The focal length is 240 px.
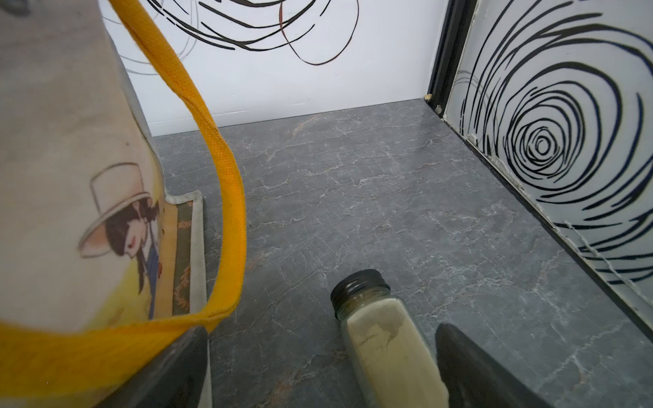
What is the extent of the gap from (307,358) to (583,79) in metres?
0.35

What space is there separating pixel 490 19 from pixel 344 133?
25.0cm

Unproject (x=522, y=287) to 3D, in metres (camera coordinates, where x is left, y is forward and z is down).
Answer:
(-0.158, 0.193, 0.063)

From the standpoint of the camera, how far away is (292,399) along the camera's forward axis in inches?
6.09

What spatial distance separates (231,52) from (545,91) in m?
0.43

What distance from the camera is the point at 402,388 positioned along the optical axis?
4.83 inches

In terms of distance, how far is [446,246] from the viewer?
8.78 inches

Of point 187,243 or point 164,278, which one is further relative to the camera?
point 187,243

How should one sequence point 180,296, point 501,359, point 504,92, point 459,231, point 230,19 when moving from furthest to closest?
1. point 230,19
2. point 504,92
3. point 459,231
4. point 180,296
5. point 501,359

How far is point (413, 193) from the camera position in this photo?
0.27 metres

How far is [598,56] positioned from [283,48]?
0.38 meters

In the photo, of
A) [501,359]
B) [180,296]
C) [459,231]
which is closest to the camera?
[501,359]

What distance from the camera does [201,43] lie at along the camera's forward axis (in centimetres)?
36.5

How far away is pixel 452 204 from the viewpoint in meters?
0.26

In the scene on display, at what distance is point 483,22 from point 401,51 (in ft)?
0.39

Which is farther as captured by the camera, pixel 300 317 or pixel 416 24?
pixel 416 24

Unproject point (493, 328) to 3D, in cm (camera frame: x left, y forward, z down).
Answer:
(-12.3, 17.5, 8.5)

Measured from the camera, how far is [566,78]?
0.822ft

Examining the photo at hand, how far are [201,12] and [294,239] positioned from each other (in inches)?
13.71

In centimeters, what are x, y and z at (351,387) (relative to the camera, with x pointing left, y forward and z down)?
(-1.7, 15.7, 11.4)

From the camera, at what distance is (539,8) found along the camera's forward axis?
0.27m

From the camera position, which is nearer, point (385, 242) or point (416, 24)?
point (385, 242)

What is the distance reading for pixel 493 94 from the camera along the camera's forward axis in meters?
0.35
